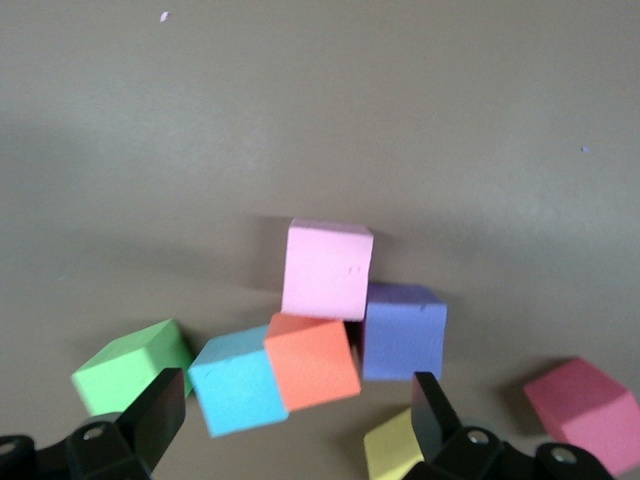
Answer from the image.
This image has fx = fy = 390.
1. Are the camera and the green cube at pixel x=130, y=365 separated by more than 190 millimeters?
Options: No | Yes
Yes
2. Which is further into the scene, pixel x=371, y=210 or pixel x=332, y=350?
Options: pixel x=371, y=210 | pixel x=332, y=350
pixel x=371, y=210
3. is pixel x=503, y=377 closer than 200 millimeters to the camera
Options: Yes | No
No
4. What is the distance between pixel x=332, y=350 and the green cube at pixel x=130, y=365, measured point to point?
Options: 84 millimeters | 152 millimeters
152 millimeters
5. How much is the distance from pixel x=47, y=98 to pixel x=371, y=210?
Options: 97 millimeters | 165 millimeters | 281 millimeters
281 millimeters
6. Give me the depth of pixel x=47, y=98.
Options: 189 millimeters | 313 millimeters
313 millimeters
7. dist pixel x=503, y=377 to pixel x=220, y=260?
Options: 523 millimeters | 279 millimeters
279 millimeters
